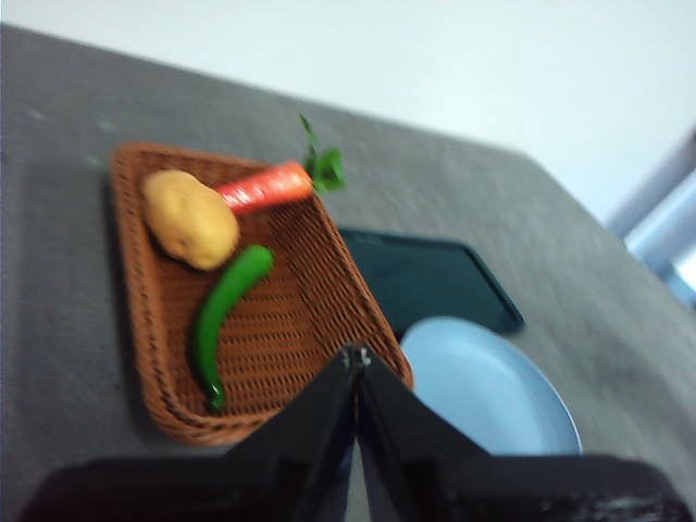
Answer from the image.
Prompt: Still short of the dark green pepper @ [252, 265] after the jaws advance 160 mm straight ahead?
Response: Yep.

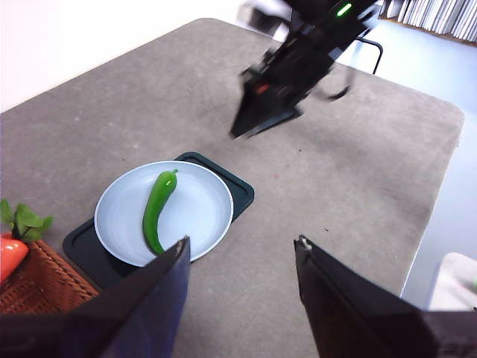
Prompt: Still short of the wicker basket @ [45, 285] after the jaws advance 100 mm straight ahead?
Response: Yep.

